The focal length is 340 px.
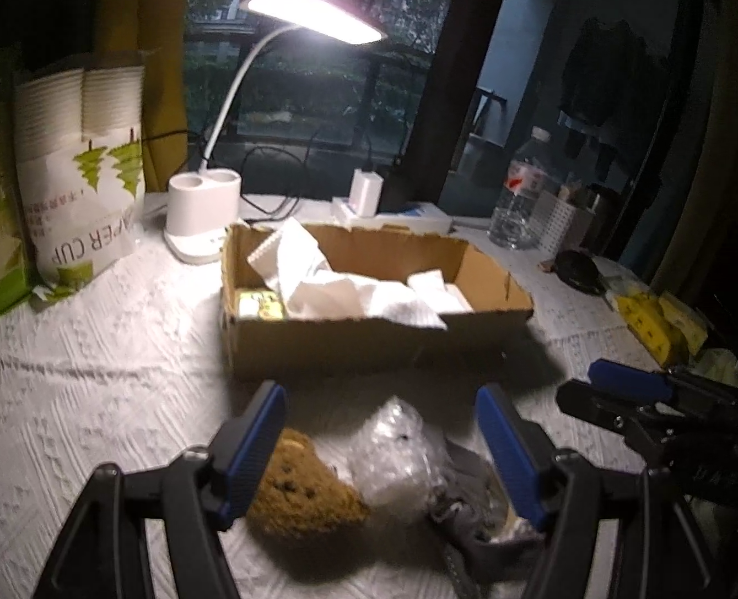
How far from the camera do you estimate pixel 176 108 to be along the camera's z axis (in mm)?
348

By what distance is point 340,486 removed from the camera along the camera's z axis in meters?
0.160

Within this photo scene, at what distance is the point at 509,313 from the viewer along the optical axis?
0.870ft

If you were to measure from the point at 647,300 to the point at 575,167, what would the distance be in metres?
1.575

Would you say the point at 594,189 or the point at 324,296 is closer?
the point at 324,296

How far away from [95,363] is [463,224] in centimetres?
58.7

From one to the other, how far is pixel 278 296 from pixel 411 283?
14.9cm

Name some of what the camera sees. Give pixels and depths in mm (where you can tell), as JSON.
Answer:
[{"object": "tablecloth", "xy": [78, 416]}, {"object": "strap", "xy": [469, 515], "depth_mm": 154}, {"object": "cardboard box", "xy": [370, 344], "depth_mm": 236}]

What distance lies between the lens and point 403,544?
0.523ft

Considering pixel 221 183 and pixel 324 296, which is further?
pixel 221 183

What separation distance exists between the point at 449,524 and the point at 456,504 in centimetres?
1.3

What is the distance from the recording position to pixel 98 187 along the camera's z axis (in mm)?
221

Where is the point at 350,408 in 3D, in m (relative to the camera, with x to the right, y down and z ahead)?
(-0.014, 0.078, 0.235)

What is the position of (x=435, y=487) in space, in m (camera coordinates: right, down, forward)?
(0.034, 0.096, 0.152)

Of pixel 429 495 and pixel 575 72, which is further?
pixel 575 72

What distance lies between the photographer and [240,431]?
0.284 ft

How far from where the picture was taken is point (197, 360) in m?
0.230

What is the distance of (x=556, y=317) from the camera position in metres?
0.411
